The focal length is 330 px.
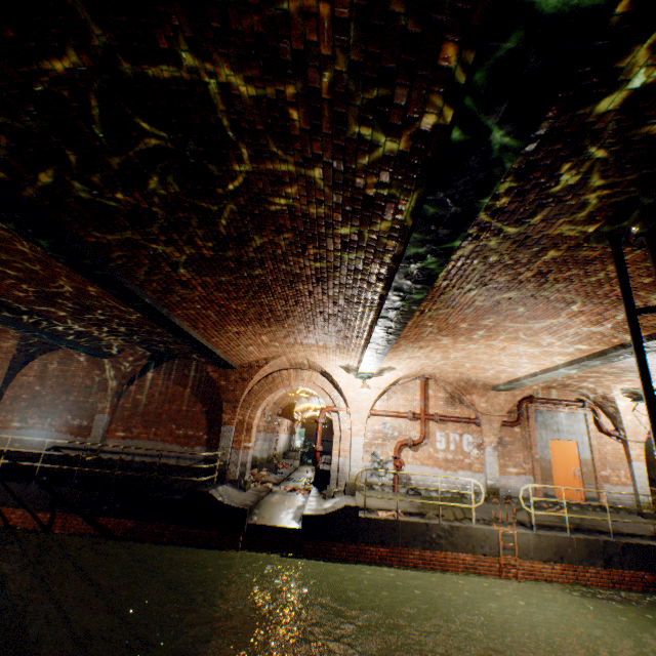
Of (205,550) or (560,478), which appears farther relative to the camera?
(560,478)

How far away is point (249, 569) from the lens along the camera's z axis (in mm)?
9609

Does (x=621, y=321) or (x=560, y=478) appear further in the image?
(x=560, y=478)

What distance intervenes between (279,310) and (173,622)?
925 centimetres

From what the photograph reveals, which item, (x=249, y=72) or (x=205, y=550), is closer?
(x=249, y=72)

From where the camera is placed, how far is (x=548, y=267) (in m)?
4.82

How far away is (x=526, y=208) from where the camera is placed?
347 cm

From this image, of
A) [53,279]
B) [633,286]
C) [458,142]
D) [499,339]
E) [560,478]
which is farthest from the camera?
[560,478]

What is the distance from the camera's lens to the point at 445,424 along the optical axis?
12.8 meters

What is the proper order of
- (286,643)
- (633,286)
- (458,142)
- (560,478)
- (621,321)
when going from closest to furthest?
1. (458,142)
2. (633,286)
3. (621,321)
4. (286,643)
5. (560,478)

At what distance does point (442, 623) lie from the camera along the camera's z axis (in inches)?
354

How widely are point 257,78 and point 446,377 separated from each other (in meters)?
11.8

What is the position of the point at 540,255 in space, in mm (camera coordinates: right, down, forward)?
(2928, -995, 4516)

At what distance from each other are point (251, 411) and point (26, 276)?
828cm

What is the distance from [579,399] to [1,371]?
23179 millimetres

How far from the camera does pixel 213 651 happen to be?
8.85 m

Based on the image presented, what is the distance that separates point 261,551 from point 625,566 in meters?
10.4

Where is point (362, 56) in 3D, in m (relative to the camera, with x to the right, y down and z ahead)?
(0.24, -1.86, 2.25)

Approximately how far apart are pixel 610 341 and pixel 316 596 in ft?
32.2

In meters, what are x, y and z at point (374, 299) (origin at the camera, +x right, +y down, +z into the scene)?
(0.82, -0.49, 5.75)

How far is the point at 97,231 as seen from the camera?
4.49 metres

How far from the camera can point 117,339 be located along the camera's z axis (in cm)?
1126

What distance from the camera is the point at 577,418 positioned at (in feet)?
41.8
